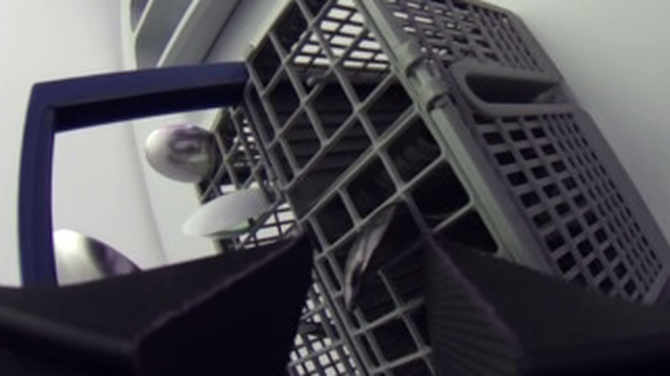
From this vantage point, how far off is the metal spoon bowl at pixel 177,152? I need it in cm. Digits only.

21.0

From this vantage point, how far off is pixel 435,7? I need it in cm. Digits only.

16.0

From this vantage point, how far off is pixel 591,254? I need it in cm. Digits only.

12.9

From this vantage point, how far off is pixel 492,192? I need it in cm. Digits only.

11.1

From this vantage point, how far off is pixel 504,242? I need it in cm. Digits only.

10.9

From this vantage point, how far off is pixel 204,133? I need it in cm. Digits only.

21.3

